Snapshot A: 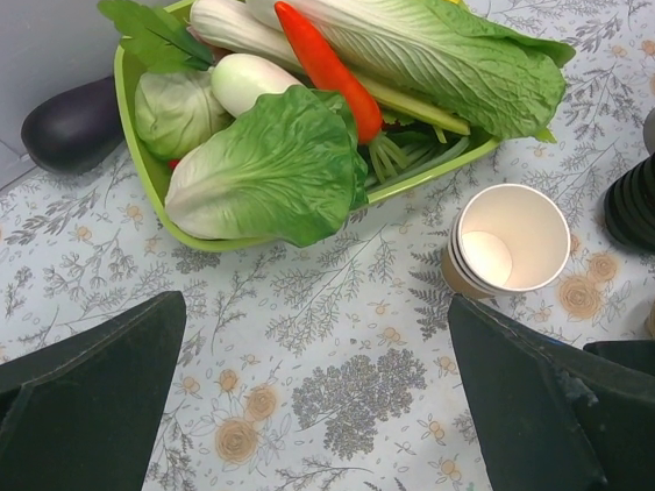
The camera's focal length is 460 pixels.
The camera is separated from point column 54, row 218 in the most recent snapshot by 49 centimeters.
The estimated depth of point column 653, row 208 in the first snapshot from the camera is 41 centimeters.
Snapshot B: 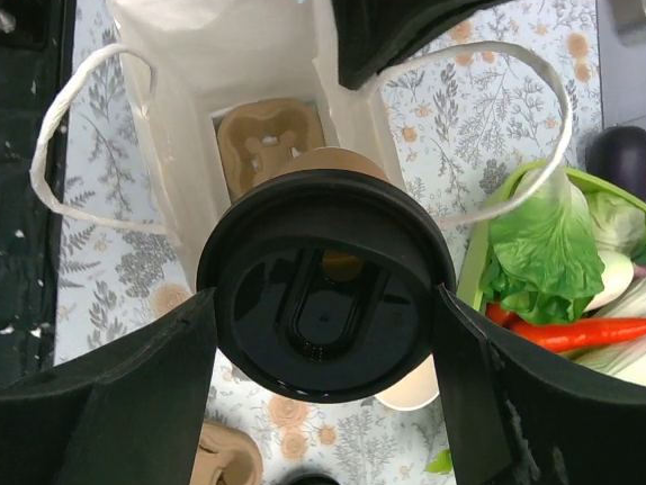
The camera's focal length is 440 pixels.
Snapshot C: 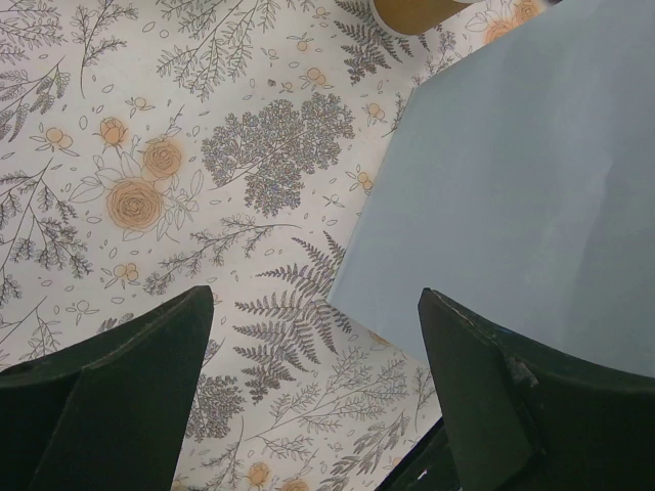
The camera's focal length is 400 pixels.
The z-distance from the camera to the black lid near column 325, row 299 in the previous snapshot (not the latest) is 14 centimeters.
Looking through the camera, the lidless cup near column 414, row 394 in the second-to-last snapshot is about 41 centimeters away.
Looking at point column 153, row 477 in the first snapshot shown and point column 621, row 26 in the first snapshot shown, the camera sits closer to point column 153, row 477 in the first snapshot shown.
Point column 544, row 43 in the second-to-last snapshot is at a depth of 63 centimeters.
